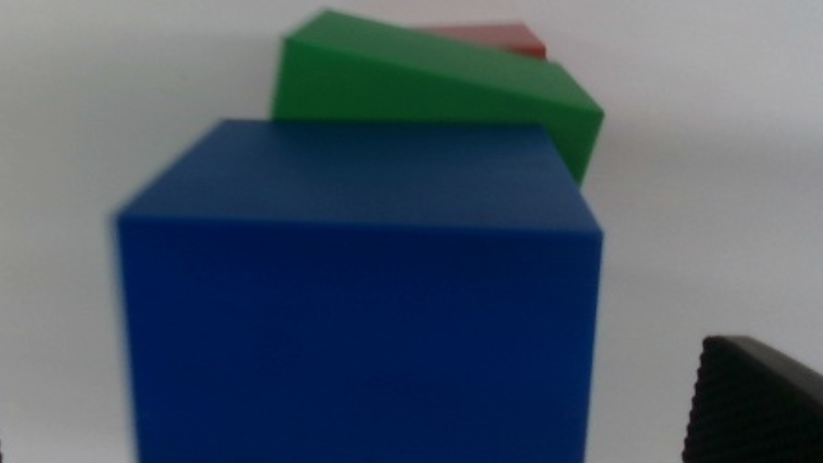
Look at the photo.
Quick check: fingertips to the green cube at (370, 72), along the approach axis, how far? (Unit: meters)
0.064m
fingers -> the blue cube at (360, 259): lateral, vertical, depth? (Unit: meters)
right 0.001m / up 0.020m / forward 0.007m
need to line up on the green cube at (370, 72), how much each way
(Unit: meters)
right 0.005m / up 0.034m
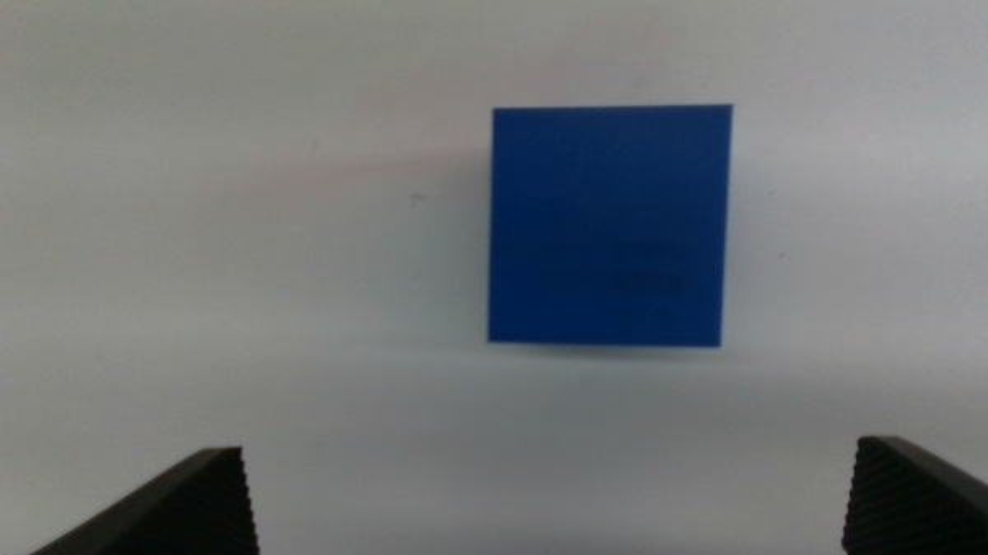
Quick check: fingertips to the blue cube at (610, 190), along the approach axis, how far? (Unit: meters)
0.053m
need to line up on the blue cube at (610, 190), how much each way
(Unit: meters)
right 0.011m / up 0.039m
